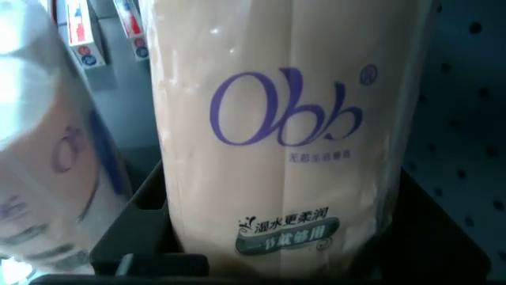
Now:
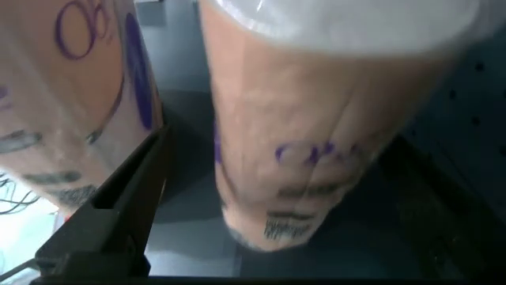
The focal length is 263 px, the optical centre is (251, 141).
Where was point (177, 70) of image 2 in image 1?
[133, 128]
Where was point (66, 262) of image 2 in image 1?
on the gripper
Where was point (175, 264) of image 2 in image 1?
out of view
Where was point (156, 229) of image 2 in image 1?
hidden
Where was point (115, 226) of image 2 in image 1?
on the gripper
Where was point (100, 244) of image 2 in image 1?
on the gripper
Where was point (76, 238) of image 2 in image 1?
on the gripper
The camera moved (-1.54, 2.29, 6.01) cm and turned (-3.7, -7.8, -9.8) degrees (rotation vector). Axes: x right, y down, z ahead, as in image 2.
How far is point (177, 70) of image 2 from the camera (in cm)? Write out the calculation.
In image 1: (133, 128)
Lens distortion: small
Without the rotation = (133, 128) rotated by (3.7, 7.8, 9.8) degrees = (178, 96)
Disparity in y = 96 - 70 = 26 px
Pixels from centre = 96 - 141 = -45 px
Depth = (focal length * move down - pixels from centre * move ahead) / disparity = (263 * 2.29 - (-45) * 6.01) / 26 = (602.27 - (-270.45)) / 26 = 872.72 / 26 = 33.6 cm
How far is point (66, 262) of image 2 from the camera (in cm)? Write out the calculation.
In image 1: it moves with the camera, so can't triangulate
Estimated depth ~ 6.6 cm
